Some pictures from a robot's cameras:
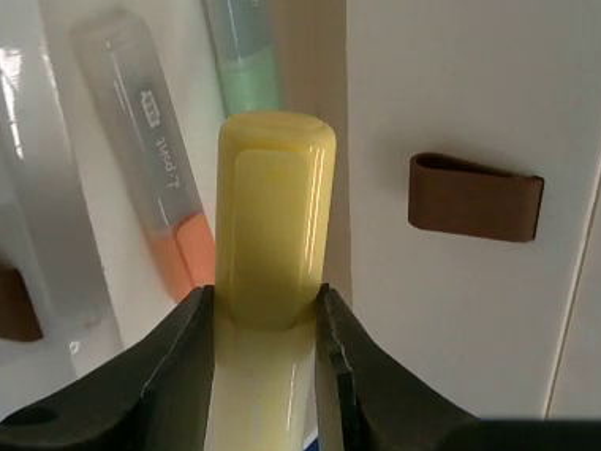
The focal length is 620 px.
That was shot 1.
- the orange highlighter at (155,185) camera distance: 8.3 inches
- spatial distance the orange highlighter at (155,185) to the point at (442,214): 3.8 inches
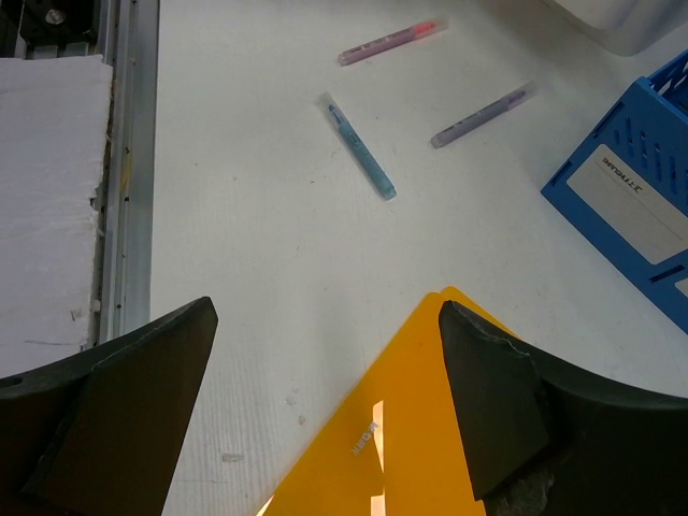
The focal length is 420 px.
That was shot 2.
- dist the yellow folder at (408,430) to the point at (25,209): 13.8 inches
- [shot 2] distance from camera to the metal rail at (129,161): 15.0 inches
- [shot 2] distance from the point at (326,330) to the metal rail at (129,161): 9.5 inches
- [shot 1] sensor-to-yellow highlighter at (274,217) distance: 4.9 inches
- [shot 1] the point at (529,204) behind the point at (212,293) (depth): 1.2 inches
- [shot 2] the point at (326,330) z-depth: 12.3 inches
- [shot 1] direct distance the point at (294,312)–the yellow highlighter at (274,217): 0.9 inches
